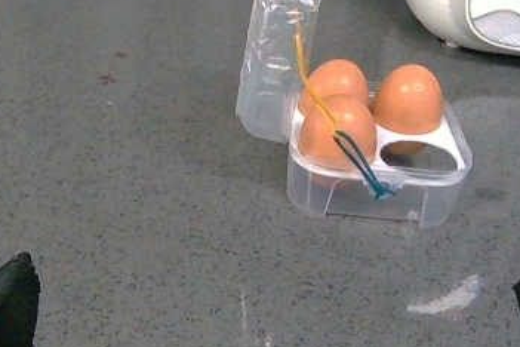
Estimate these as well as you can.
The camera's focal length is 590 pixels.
Question: What's the sideways correction so the jaws line up with the egg near column 337, row 76 in cm?
Answer: right 5.7

Question: Measured only along the gripper's pointing direction, how far away from the fingertips is the egg near column 337, row 76 in cm? Leave out the unit.
Answer: 24.6

